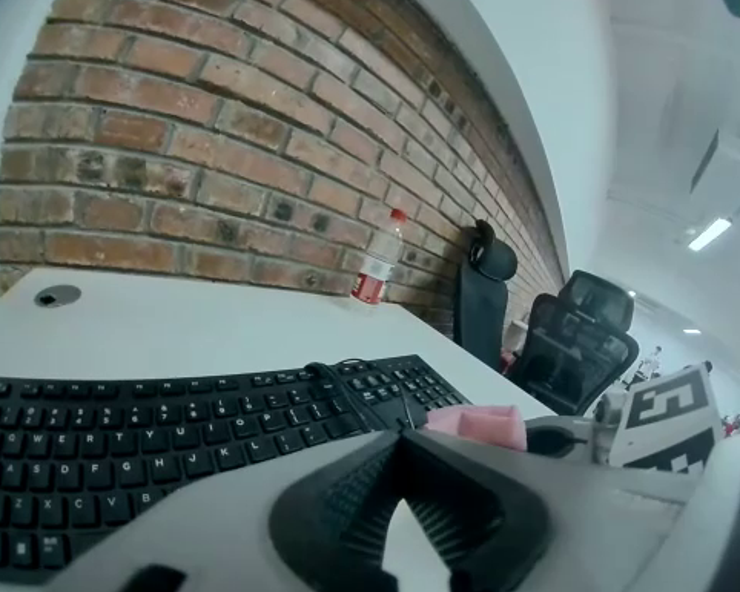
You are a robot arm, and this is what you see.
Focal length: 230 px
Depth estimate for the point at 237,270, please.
39.9 cm
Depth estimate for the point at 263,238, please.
40.6 cm
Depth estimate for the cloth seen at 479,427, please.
16.3 cm
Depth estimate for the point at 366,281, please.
45.2 cm
